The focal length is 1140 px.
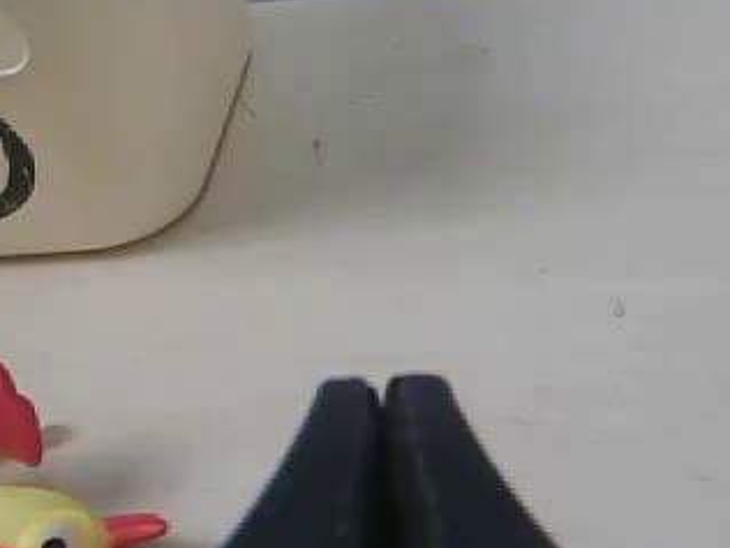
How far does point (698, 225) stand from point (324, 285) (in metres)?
0.151

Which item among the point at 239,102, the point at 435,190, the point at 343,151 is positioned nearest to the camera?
the point at 435,190

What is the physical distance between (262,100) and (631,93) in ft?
0.611

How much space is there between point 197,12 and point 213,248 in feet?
0.333

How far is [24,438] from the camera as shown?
36.4cm

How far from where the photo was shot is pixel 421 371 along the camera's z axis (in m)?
0.405

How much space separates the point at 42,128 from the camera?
0.440 meters

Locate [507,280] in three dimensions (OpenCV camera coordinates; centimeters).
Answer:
(5.5, 0.3, 43.9)

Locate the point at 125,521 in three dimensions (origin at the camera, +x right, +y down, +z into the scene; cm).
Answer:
(-7.1, 7.2, 34.9)

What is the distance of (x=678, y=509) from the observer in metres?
0.346

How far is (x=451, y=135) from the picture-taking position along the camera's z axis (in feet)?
1.744

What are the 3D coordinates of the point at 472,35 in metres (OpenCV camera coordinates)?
(0.059, -0.130, 0.614)

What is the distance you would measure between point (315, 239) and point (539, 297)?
0.101 metres

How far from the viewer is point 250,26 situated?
608 millimetres

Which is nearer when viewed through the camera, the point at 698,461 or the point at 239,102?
the point at 698,461

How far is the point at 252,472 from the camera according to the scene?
0.379 meters

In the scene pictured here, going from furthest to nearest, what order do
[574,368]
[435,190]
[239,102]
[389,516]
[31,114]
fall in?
[239,102] → [435,190] → [31,114] → [574,368] → [389,516]

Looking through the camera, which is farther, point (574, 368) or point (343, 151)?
point (343, 151)

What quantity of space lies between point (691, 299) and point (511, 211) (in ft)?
0.292

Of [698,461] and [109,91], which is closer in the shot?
[698,461]

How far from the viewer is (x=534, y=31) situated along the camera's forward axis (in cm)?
61.0

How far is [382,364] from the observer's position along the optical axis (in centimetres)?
41.2

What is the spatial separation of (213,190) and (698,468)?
25.4 cm
